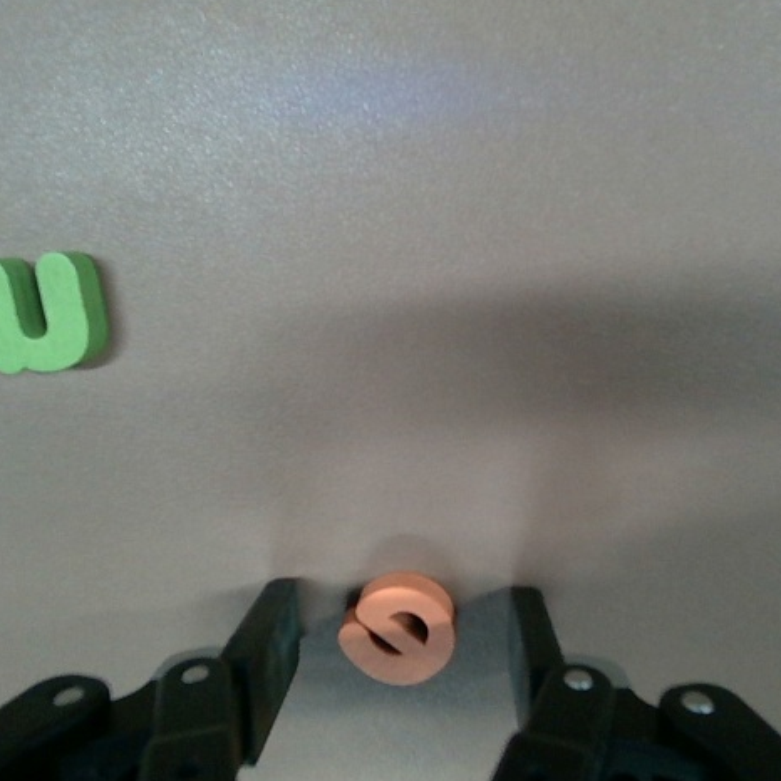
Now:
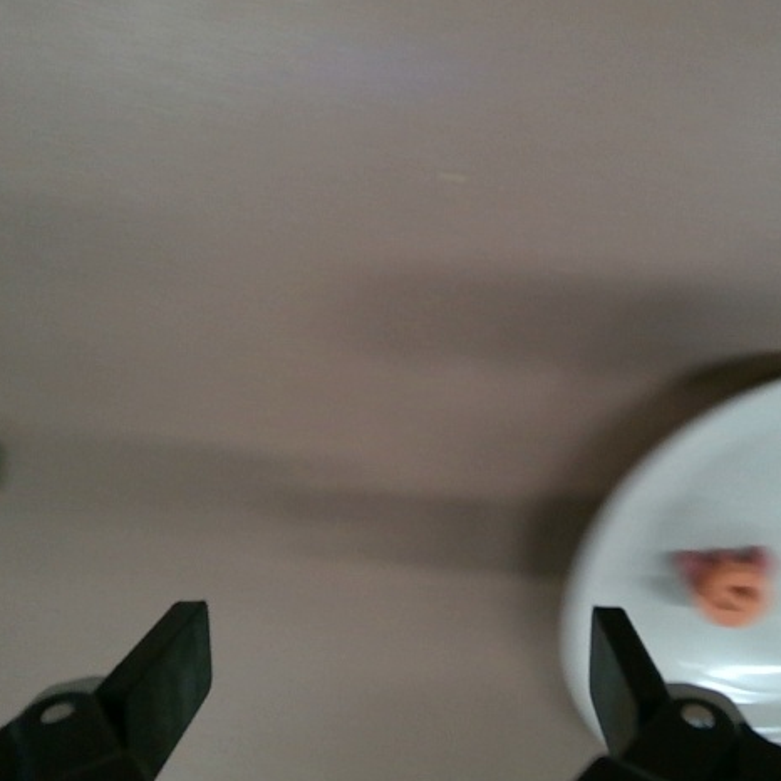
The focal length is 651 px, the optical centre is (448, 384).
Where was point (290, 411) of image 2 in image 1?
[610, 57]
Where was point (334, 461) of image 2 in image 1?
[704, 141]
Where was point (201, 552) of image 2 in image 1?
[490, 391]
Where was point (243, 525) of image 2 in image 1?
[557, 317]
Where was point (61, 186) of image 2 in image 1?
out of view
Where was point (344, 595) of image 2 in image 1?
[758, 418]
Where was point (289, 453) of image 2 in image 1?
[618, 146]
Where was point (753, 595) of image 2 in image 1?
out of view
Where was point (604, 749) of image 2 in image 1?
on the gripper
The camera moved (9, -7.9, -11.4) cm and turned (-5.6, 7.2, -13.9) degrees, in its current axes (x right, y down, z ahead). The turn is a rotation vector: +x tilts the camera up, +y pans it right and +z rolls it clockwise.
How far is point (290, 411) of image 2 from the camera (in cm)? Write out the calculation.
Match in image 1: (610, 57)
Lens distortion: small
Without the rotation = (610, 57) rotated by (5.6, -7.2, 13.9) degrees = (614, 26)
Disparity in y = 26 − 411 = -385 px
Pixels from centre = 26 − 384 = -358 px
Depth = (focal length × move down − pixels from centre × move ahead) / disparity = (651 × (-7.9) − (-358) × (-11.4)) / (-385) = (-5142.9 − 4081.2) / (-385) = -9224.1 / (-385) = 24.0 cm
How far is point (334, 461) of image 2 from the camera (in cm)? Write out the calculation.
Match in image 1: (704, 141)
Lens distortion: small
Without the rotation = (704, 141) rotated by (5.6, -7.2, 13.9) degrees = (679, 139)
Disparity in x = 679 − 334 = 345 px
Pixels from centre = 679 − 448 = 231 px
Depth = (focal length × move right − pixels from centre × move ahead) / disparity = (651 × 9 − 231 × (-11.4)) / 345 = (5859 − (-2633.4)) / 345 = 8492.4 / 345 = 24.6 cm
